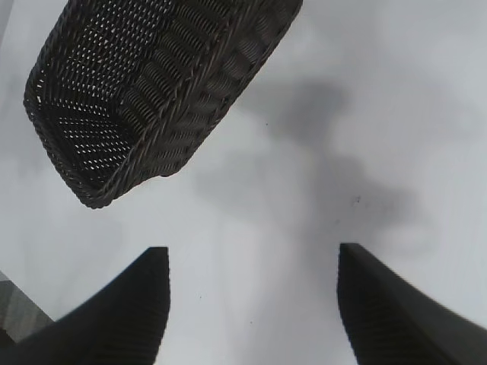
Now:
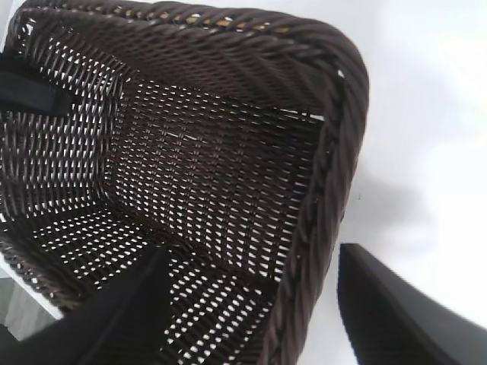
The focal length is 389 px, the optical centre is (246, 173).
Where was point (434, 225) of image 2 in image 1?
[431, 228]
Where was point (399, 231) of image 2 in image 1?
[397, 234]
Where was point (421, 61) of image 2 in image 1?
[418, 64]
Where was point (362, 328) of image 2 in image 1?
on the gripper
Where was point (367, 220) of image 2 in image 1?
[365, 223]
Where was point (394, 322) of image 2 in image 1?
on the gripper
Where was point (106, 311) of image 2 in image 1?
on the gripper
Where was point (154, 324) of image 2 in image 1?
on the gripper
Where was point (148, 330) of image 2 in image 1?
on the gripper
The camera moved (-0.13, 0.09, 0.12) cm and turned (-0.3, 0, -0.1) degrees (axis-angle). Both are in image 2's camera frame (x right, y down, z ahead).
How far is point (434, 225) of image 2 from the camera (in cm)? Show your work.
Same point in image 1: (431, 228)
Lens distortion: small
With the camera's turn undone = (431, 228) rotated by (0.3, 0, 0.1) degrees = (431, 226)
Shift in x = 431 - 434 = -3 px, too small to triangulate
Depth by eye ≈ 28.5 cm
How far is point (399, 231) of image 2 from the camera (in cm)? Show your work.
Same point in image 1: (397, 234)
Lens distortion: small
With the camera's turn undone = (397, 234) rotated by (0.3, 0, 0.1) degrees = (397, 232)
Shift in x = 397 - 399 = -2 px, too small to triangulate
Depth by eye ≈ 29.4 cm
